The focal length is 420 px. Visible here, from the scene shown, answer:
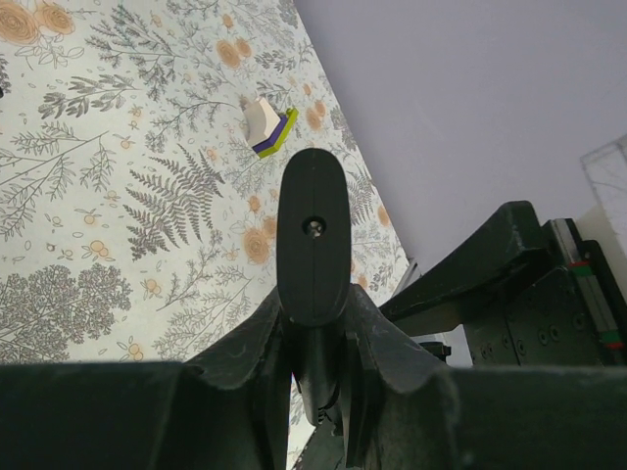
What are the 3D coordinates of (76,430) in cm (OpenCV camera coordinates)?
(-1.7, 1.4, 3.1)

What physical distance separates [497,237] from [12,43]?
409 millimetres

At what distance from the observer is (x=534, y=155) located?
0.697m

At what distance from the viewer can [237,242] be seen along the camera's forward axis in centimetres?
50.3

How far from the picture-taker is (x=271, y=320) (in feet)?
0.339

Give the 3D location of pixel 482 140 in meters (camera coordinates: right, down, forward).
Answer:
(0.295, -0.165, 0.725)

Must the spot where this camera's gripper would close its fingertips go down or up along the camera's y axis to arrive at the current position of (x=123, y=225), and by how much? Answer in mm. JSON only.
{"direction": "up", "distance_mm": 29}

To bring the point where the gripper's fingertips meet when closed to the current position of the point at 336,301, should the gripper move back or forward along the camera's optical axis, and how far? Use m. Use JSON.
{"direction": "back", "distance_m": 0.063}

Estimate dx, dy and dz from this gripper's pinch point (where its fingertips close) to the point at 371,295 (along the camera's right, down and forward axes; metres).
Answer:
(0.097, 0.083, 0.570)

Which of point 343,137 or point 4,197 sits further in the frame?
point 343,137

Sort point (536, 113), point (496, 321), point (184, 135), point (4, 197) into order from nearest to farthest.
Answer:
point (496, 321) < point (4, 197) < point (184, 135) < point (536, 113)

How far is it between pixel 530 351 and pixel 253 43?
58.9cm

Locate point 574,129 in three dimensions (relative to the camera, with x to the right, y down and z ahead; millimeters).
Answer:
(416, -168, 654)

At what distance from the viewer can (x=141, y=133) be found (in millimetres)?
435

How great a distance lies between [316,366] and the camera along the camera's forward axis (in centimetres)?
10.1

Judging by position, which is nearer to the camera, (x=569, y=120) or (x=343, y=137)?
(x=569, y=120)

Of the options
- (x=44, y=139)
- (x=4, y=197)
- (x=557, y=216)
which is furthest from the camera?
(x=557, y=216)

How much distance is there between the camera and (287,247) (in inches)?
3.48

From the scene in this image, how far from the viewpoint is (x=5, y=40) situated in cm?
35.3

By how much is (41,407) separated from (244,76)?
60.9 centimetres

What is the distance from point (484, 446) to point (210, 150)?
19.98 inches

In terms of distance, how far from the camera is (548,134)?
2.210ft

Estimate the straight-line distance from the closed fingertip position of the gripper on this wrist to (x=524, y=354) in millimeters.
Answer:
90

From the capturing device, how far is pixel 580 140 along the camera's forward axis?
2.151 ft

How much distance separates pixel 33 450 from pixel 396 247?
833 millimetres

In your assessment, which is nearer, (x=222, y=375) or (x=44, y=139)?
(x=222, y=375)

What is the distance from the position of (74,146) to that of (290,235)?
363 mm
